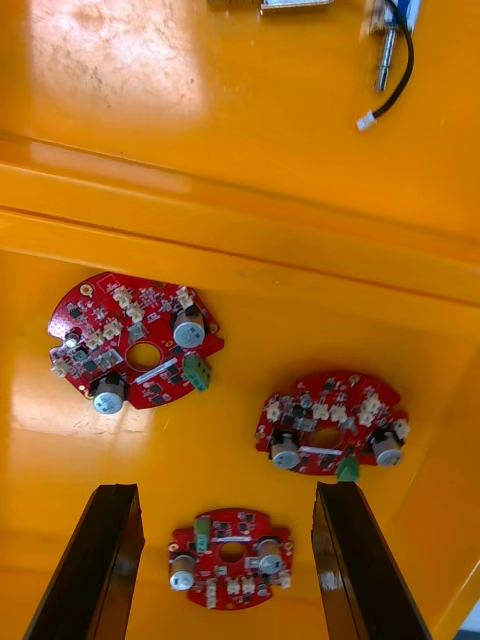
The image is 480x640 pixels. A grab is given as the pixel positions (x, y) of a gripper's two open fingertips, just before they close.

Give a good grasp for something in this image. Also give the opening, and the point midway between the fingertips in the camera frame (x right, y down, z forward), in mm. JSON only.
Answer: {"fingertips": [[287, 366], [411, 418]], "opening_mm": 90, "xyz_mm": [74, 51, 240]}

